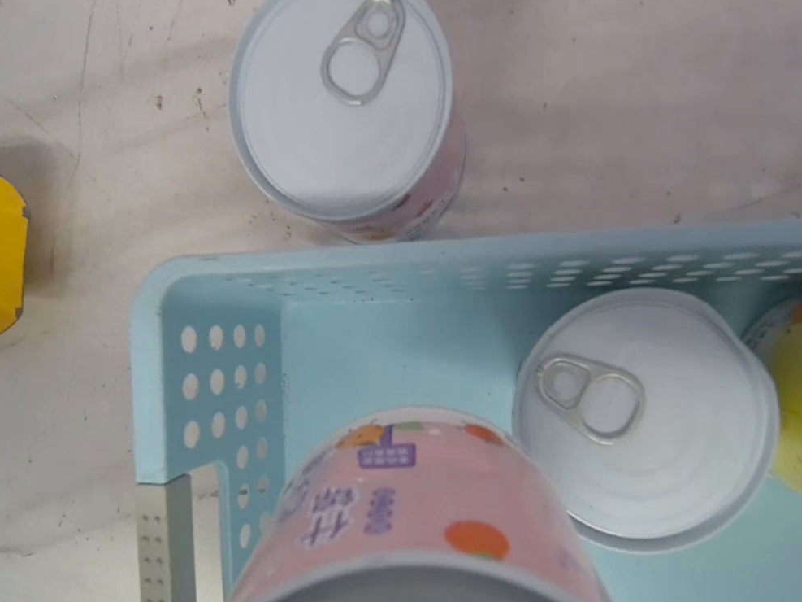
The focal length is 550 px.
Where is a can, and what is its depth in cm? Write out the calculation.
Location: (348, 125)
Endpoints: (232, 128), (452, 86)
Span in the image = √((452 - 232)² + (128 - 86)²) = 224 px
True span ≈ 7.4 cm
Depth = focal length · true span / span in the image = 550 · 7.4 / 224 = 18.2 cm
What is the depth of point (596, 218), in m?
0.222
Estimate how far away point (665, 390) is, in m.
0.164
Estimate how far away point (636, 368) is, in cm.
16.5
